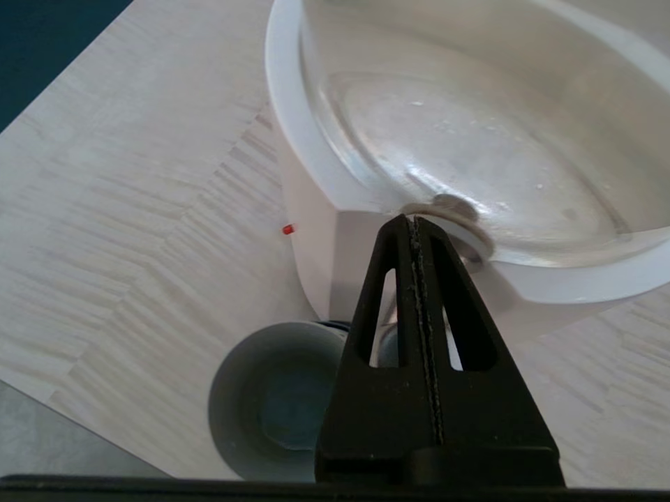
Relative to the camera, the spot at pixel (435, 438) sits at a depth of 0.070 m.
Relative to the camera, the spot at pixel (506, 271) sits at a depth of 0.144 m.
Relative to the camera, the spot at pixel (85, 229) sits at a depth of 0.402 m.
Relative to the camera, the spot at pixel (82, 461) sits at a depth of 1.059 m.
Relative to the camera, the spot at pixel (154, 310) sits at a depth of 0.374 m.
Relative to the camera, the spot at pixel (471, 396) sits at a depth of 0.075 m.
The distance of the spot at pixel (154, 310) from the spot at pixel (471, 396) is about 0.344 m.
Taking depth into account, the spot at pixel (506, 271) and the spot at pixel (82, 461) are 1.209 m apart.
